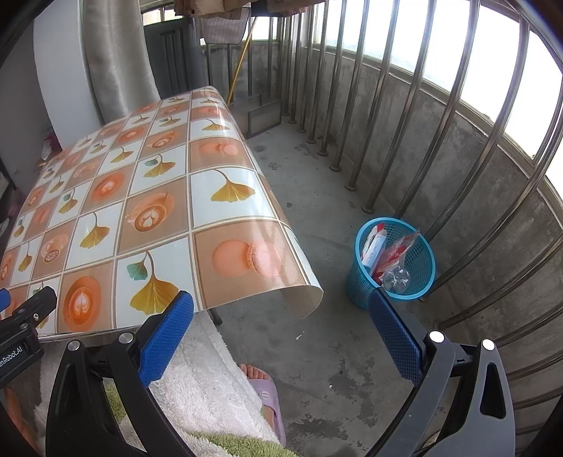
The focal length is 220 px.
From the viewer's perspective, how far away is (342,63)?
2.623ft

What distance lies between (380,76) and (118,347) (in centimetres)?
87.5

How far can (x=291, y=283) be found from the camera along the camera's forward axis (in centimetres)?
17.8

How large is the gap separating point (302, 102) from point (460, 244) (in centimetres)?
118.0

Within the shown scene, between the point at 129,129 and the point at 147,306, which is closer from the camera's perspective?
the point at 147,306

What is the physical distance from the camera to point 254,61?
1.280 meters

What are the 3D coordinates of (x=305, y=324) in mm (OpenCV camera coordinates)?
(72, 287, 604)

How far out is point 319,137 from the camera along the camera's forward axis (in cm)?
119.1

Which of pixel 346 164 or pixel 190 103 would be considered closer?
pixel 190 103

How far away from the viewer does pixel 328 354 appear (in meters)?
0.546

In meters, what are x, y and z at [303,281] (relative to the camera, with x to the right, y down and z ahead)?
(0.019, 0.046, 0.185)

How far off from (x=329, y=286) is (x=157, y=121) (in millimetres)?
689

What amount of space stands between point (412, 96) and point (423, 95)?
0.149 m

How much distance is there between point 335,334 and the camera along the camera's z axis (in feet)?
1.919

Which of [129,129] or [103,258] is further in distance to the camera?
[129,129]

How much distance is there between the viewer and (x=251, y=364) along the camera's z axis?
1.709 feet

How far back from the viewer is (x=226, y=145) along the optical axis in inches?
12.40

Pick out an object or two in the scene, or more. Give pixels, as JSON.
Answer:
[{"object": "blue mesh bin", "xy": [419, 270]}, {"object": "crushed clear bottle", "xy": [396, 277]}]
